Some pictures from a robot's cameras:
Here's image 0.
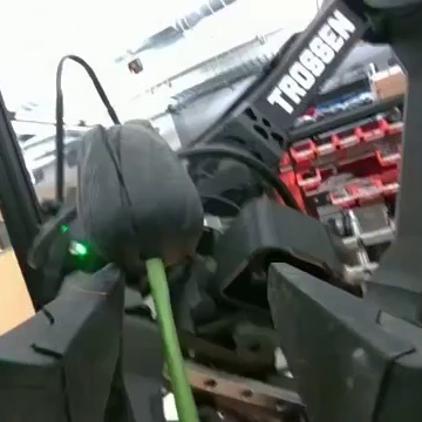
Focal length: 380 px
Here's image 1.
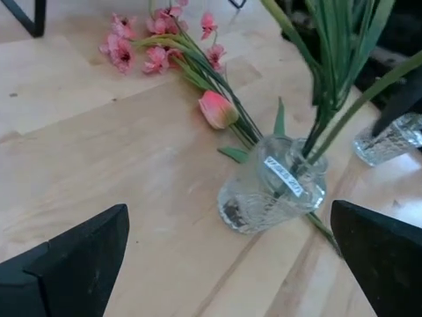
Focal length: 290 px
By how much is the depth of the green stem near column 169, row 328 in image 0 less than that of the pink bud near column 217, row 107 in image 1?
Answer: 8.3 inches
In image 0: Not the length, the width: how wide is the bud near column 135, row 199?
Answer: 1.5 inches
